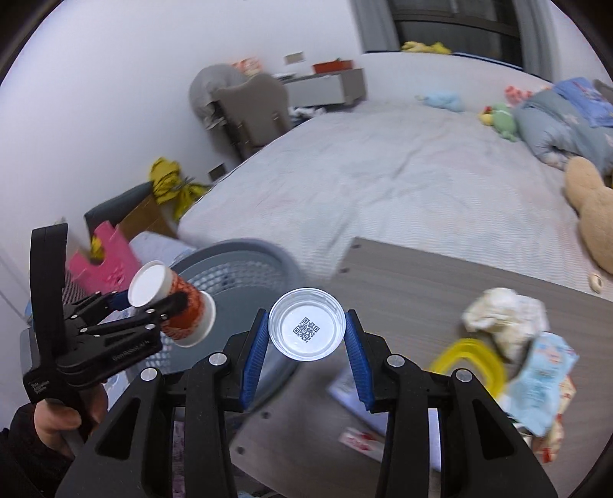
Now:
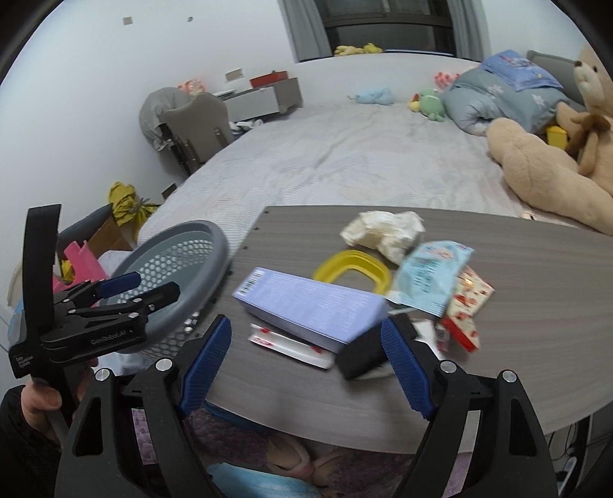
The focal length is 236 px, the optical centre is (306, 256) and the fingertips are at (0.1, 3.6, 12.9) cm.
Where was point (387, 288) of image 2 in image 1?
[498, 389]
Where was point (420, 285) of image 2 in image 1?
[533, 400]
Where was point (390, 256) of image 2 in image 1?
[507, 352]
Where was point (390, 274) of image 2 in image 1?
[502, 371]
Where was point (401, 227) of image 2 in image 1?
[524, 318]
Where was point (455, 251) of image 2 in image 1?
[564, 356]
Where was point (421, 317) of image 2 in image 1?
[524, 433]
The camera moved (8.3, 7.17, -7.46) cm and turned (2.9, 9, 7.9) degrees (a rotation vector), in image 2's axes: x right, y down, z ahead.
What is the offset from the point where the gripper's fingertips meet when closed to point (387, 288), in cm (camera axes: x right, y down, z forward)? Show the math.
In image 1: (498, 389)
Lens distortion: too large to triangulate
Depth by eye ~ 22.3 cm
Right of the camera ~ 8.0 cm
Down from the camera ~ 3.1 cm
From the fingertips = (right, down, depth) - fingertips = (8.0, 3.1, 22.3) - (0.1, 3.6, 12.9) = (7.9, -0.5, 9.4) cm
Between the fingers? no
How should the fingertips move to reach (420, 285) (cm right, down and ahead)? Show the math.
In image 1: (533, 400)
Lens distortion: too large to triangulate
Depth by eye ~ 19.4 cm
Right of the camera ~ 10.3 cm
Down from the camera ~ 2.7 cm
From the fingertips = (right, down, depth) - fingertips = (10.3, 2.7, 19.4) - (0.1, 3.6, 12.9) = (10.2, -0.9, 6.5) cm
Between the fingers? no
